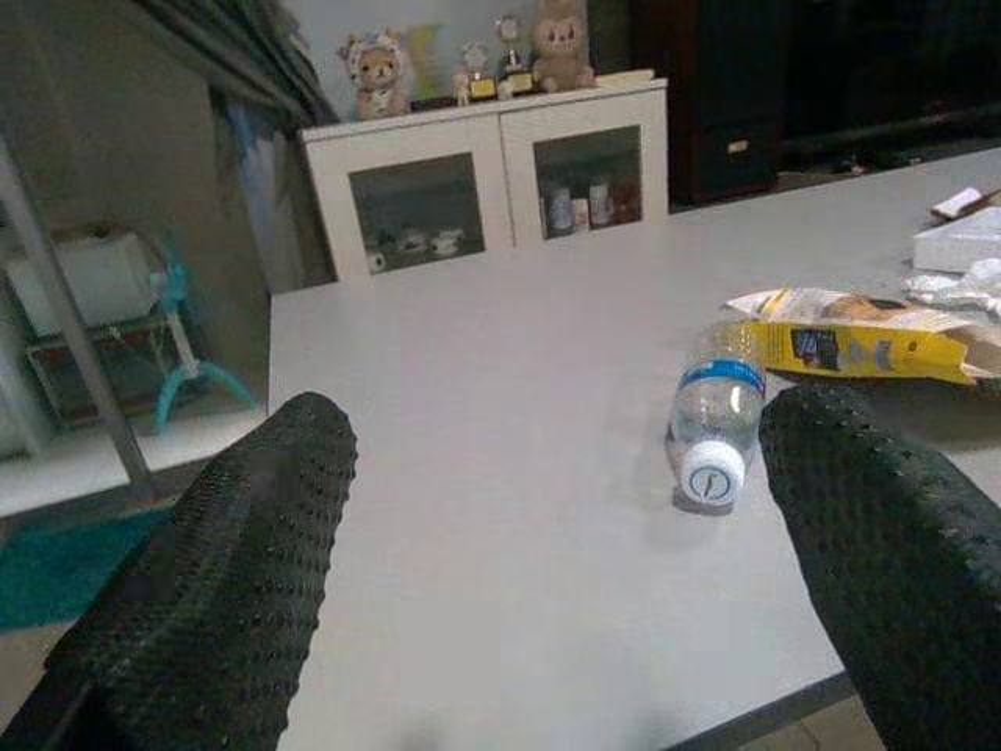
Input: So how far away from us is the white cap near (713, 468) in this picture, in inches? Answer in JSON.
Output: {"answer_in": 11.9}
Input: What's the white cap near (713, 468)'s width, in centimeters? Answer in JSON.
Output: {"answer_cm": 2.9}
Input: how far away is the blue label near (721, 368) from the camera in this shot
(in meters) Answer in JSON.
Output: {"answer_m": 0.359}
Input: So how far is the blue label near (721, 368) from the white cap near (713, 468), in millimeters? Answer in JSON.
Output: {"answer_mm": 78}
